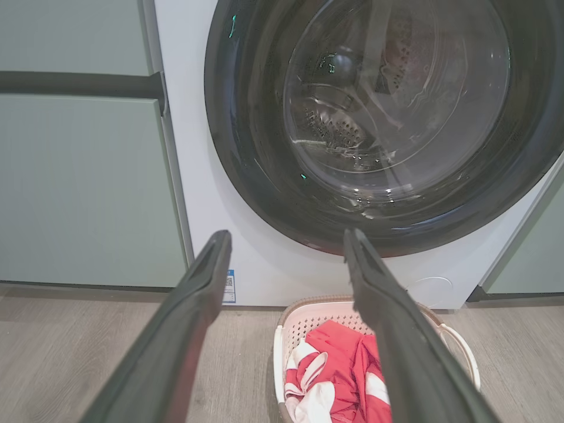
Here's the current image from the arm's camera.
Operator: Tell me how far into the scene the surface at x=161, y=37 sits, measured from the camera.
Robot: About 33.6 centimeters
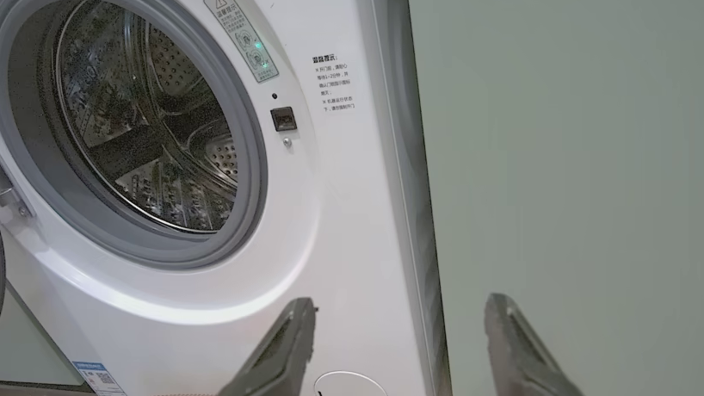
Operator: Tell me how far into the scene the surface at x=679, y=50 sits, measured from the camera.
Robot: About 31.4 centimeters
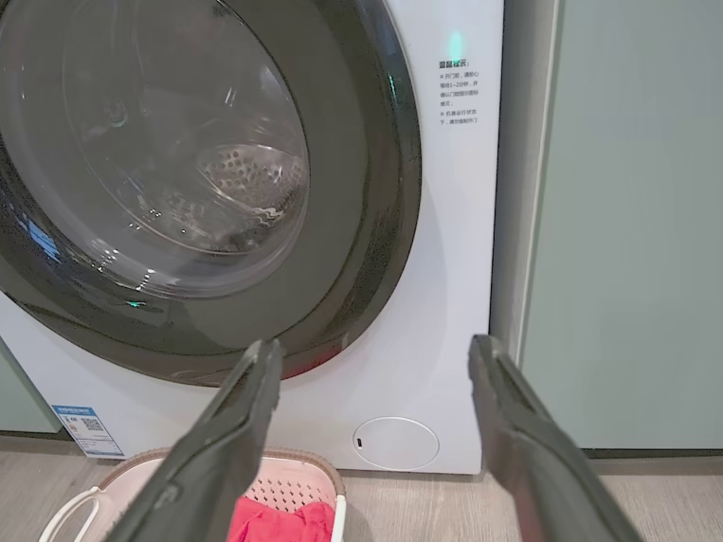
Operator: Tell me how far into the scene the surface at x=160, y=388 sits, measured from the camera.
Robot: About 59.2 centimeters
